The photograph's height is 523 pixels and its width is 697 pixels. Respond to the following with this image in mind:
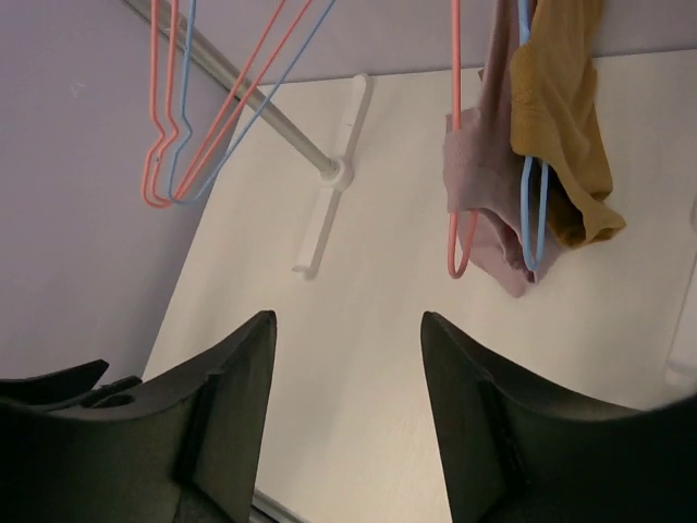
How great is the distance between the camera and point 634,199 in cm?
49.5

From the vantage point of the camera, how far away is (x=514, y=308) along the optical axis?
0.525 meters

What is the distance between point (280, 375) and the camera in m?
0.665

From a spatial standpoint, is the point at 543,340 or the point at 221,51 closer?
the point at 543,340

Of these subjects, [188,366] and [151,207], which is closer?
[188,366]

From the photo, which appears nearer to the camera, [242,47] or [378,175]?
[378,175]

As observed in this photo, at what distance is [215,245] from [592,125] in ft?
2.151

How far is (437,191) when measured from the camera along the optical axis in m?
0.626

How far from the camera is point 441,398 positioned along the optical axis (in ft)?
0.396

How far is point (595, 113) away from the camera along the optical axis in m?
0.527

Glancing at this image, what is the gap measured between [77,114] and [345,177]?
0.451 meters

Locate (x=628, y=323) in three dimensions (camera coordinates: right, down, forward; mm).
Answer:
(302, 62, 462)

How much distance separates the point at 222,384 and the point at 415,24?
651 mm

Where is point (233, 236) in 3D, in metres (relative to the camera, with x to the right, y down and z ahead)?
(-0.226, -0.056, 0.809)

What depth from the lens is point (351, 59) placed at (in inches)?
28.74

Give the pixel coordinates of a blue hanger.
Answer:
[530,186]

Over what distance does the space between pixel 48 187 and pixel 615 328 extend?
32.63 inches

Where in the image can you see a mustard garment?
(562, 98)

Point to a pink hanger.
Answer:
(456,93)

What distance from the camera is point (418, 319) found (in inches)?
22.92
